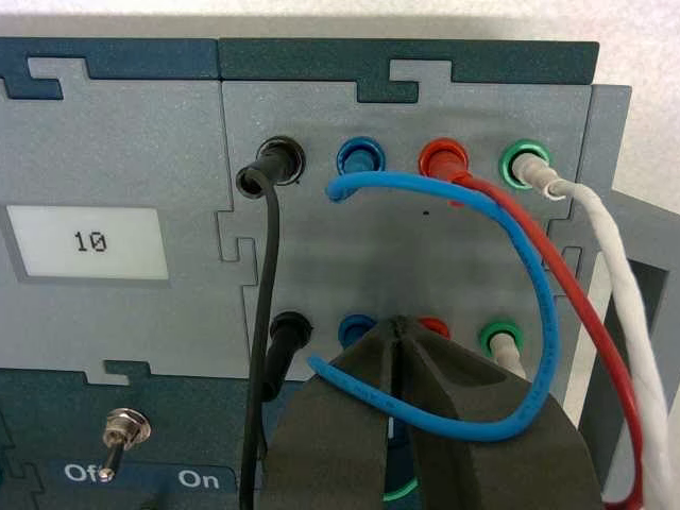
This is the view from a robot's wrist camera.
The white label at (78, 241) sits 14 cm from the camera.
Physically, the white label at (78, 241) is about 5 cm in length.
